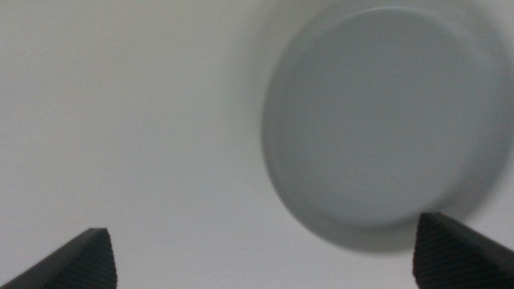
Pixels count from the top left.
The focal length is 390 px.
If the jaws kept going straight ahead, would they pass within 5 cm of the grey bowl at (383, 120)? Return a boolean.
false
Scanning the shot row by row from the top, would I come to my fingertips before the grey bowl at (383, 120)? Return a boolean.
false
